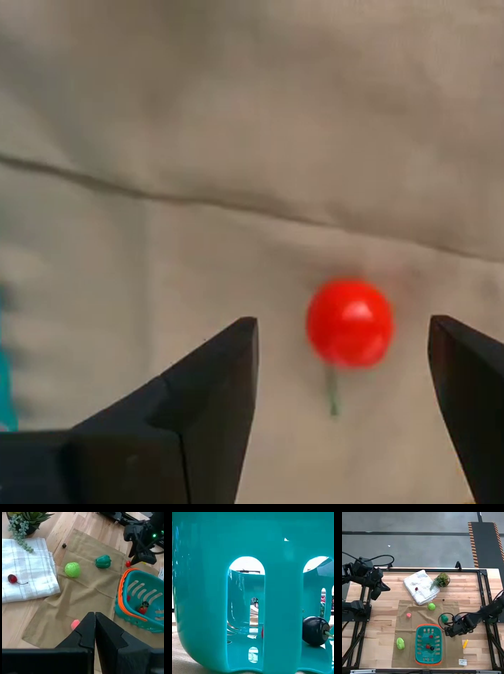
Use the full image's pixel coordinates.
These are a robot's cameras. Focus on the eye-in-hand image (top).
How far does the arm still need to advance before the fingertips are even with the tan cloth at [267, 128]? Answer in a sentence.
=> Looking down the gripper's axis, the fingertips are behind the tan cloth at [267, 128] by 3.1 centimeters.
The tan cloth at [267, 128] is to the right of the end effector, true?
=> no
